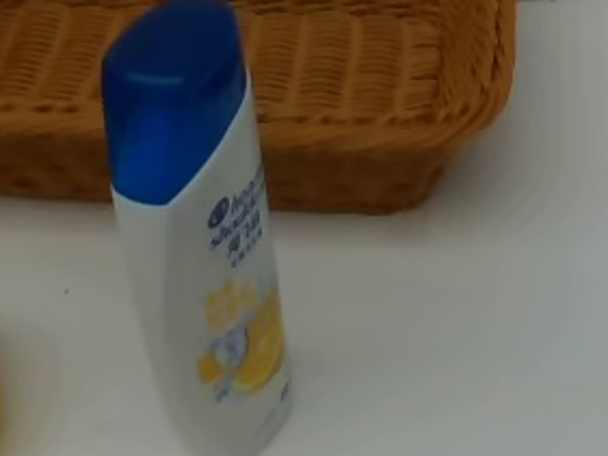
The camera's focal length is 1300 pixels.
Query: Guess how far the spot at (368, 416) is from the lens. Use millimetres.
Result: 479 millimetres
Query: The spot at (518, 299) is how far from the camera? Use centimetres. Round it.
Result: 52 centimetres
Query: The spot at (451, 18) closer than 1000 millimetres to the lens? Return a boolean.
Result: true
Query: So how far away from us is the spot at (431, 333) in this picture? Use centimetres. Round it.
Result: 51 centimetres
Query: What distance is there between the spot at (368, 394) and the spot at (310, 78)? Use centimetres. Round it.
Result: 19 centimetres
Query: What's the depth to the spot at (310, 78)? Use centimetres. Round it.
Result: 62 centimetres
